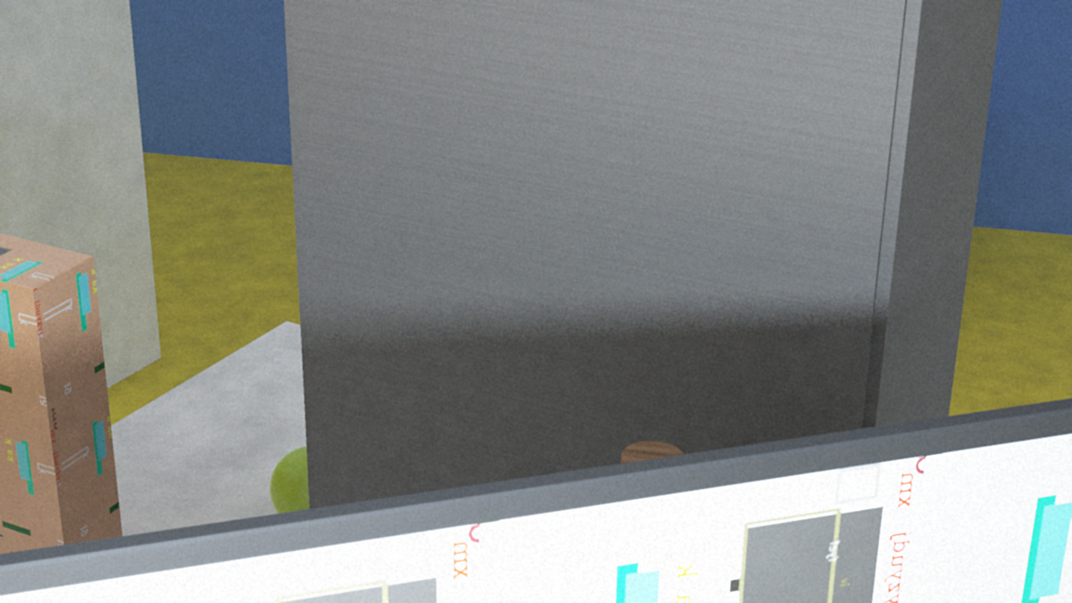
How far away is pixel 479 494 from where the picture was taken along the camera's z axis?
50.8cm

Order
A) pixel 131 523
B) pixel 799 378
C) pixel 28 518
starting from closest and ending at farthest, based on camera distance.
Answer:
pixel 799 378 < pixel 28 518 < pixel 131 523

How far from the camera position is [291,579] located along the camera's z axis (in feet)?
1.638

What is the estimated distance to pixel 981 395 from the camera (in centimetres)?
345.2

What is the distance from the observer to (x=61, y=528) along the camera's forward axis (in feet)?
3.487

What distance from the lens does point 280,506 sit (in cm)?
131.1

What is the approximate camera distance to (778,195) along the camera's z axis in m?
0.856

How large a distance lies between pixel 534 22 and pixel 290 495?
54.3 cm

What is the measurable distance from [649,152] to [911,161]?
129 millimetres

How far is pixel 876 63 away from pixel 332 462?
1.392 ft

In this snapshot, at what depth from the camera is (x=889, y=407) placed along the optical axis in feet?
2.984

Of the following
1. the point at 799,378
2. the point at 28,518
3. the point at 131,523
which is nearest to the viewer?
the point at 799,378

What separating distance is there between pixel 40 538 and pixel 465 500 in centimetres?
64.2

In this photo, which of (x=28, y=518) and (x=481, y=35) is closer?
(x=481, y=35)

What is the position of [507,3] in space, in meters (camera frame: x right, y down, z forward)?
(-0.014, -0.150, 0.880)

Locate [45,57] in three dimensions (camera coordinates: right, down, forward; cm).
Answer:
(-86.2, -42.9, 308.2)

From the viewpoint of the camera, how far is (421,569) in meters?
0.511

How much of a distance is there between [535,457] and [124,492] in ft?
1.696

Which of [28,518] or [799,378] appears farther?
[28,518]

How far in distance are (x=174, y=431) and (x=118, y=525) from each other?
0.360m

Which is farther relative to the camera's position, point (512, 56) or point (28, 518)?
point (28, 518)

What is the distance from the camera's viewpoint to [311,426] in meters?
1.049

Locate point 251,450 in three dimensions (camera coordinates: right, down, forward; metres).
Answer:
(-0.234, 0.122, 1.444)
